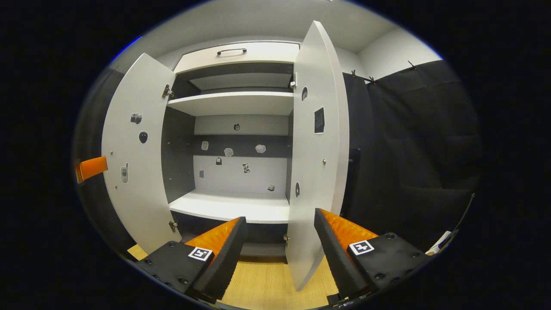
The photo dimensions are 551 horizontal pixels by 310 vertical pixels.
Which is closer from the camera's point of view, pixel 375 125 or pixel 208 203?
pixel 208 203

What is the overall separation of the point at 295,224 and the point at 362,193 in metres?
0.471

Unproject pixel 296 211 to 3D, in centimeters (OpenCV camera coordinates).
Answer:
(3.0, 8.9, 18.8)

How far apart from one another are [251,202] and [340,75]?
0.332 meters

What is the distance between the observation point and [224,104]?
0.272 m

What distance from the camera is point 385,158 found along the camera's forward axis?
0.451 metres

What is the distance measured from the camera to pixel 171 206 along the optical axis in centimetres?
24.1

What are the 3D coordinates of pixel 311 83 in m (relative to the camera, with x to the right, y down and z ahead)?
(0.040, -0.098, 0.135)

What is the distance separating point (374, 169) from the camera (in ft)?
1.623

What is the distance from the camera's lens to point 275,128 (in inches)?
15.02

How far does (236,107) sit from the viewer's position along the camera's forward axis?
29.6cm

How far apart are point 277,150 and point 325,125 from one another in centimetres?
28.8

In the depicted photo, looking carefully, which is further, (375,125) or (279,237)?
(375,125)

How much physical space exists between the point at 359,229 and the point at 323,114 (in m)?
0.104

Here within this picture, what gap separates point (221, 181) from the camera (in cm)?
38.3

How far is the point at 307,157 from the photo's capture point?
5.98 inches

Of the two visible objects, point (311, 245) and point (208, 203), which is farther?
point (208, 203)
